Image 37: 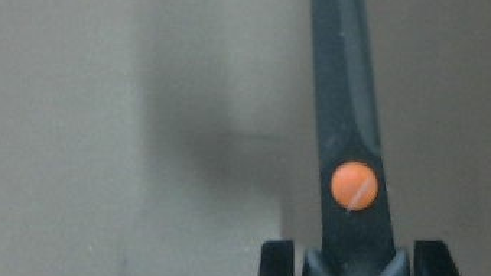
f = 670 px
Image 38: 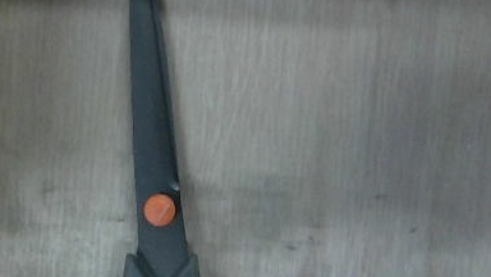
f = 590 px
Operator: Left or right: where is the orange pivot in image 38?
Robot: left
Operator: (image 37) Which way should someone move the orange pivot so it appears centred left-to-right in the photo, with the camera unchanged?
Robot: left
